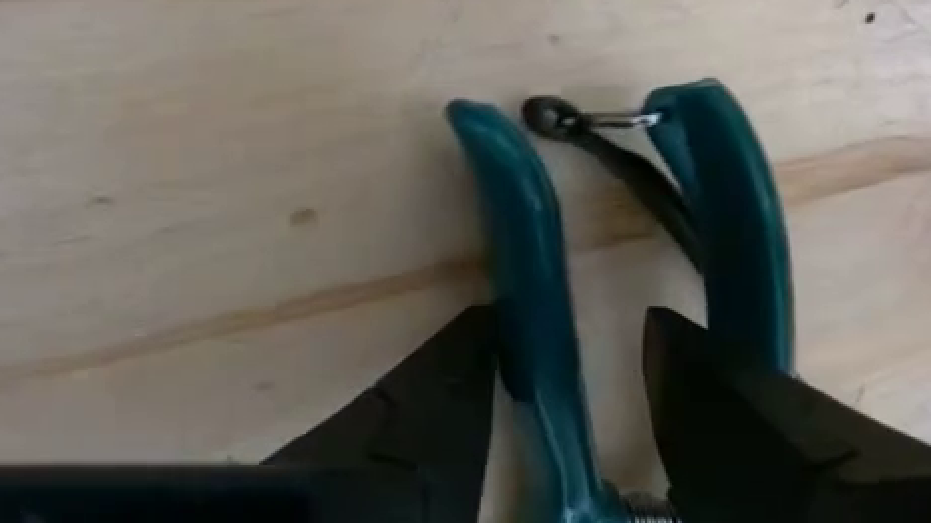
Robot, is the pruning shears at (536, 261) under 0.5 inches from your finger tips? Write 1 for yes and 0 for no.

0

